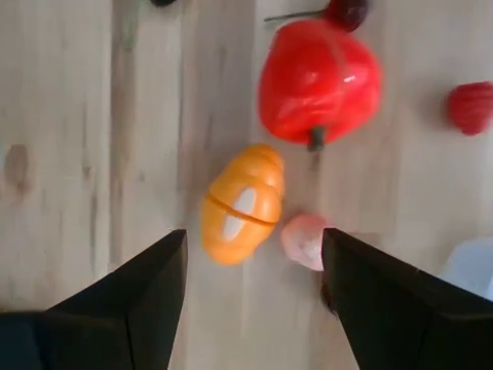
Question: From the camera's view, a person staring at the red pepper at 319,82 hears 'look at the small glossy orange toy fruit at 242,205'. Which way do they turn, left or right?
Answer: left

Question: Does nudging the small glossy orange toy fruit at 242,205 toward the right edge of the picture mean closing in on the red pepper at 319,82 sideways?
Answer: yes

